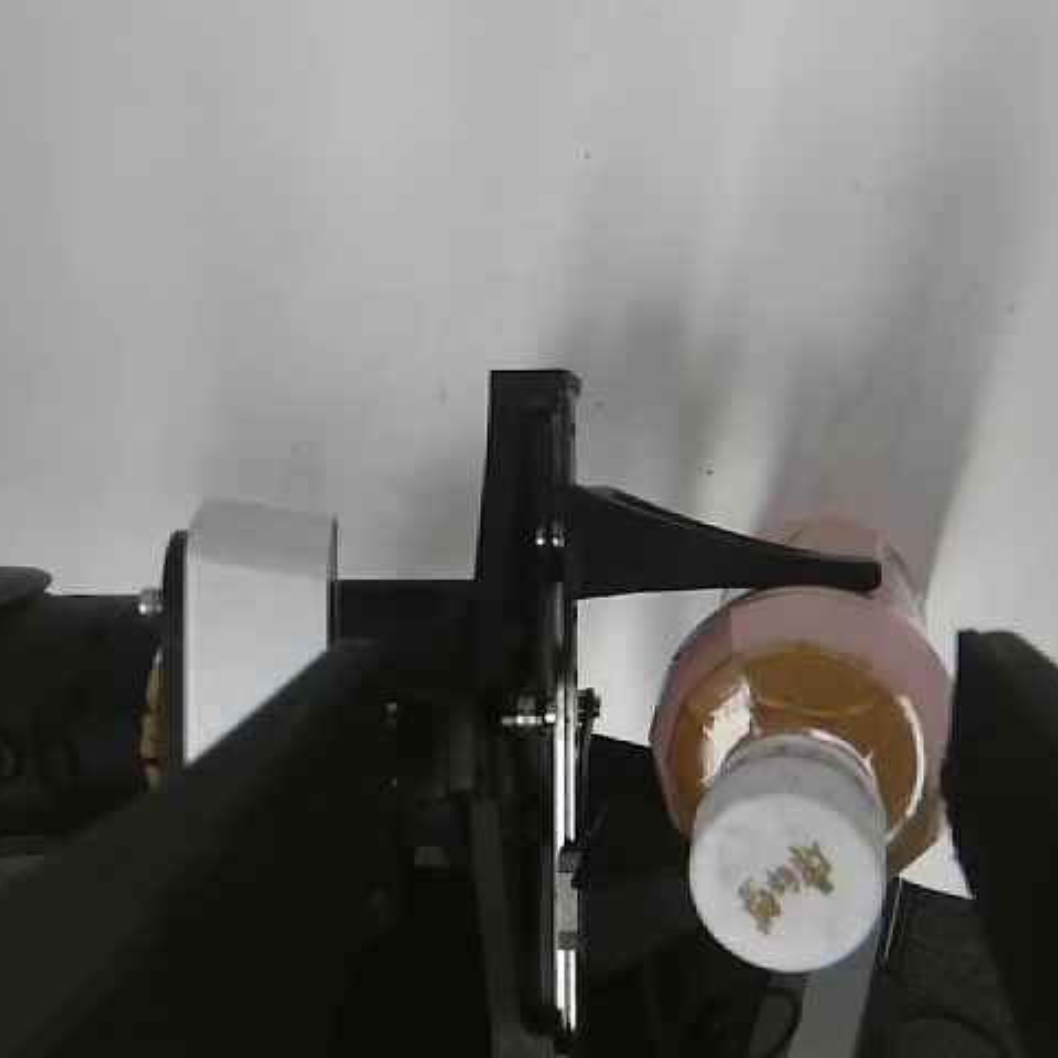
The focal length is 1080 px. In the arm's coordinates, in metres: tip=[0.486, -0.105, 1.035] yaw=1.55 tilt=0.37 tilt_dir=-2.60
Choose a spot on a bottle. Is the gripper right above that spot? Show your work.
Bottle: pixel (799, 732)
Spot straight below the gripper: (777, 539)
Gap right in the picture ≈ 0.009 m
Gap up in the picture ≈ -0.024 m
Picture right, in the arm's axes = (cos(yaw), sin(yaw)) = (cos(1.55), sin(1.55)) = (0.021, 1.000)
Picture up, in the arm's axes = (-sin(yaw), cos(yaw)) = (-1.000, 0.021)
Move = gap right × picture right + gap up × picture up = 0.009 × (0.021, 1.000) + (-0.024) × (-1.000, 0.021) = (0.024, 0.008) m
Goal = tip + move = (0.486, -0.105) + (0.024, 0.008) = (0.510, -0.097) m
Distance to move = √(0.024² + 0.008²) = 0.025 m
Lined up (within 0.02 m)? 0.025 ≥ 0.02, so no
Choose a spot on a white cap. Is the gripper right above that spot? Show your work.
White cap: pixel (790, 827)
Spot straight below the gripper: (777, 539)
Gap right in the picture ≈ 0.011 m
Gap up in the picture ≈ -0.030 m
Picture right, in the arm's axes = (cos(yaw), sin(yaw)) = (cos(1.55), sin(1.55)) = (0.021, 1.000)
Picture up, in the arm's axes = (-sin(yaw), cos(yaw)) = (-1.000, 0.021)
Move = gap right × picture right + gap up × picture up = 0.011 × (0.021, 1.000) + (-0.030) × (-1.000, 0.021) = (0.030, 0.010) m
Goal = tip + move = (0.486, -0.105) + (0.030, 0.010) = (0.516, -0.095) m
Distance to move = √(0.030² + 0.010²) = 0.032 m
Lined up (within 0.02 m)? 0.032 ≥ 0.02, so no
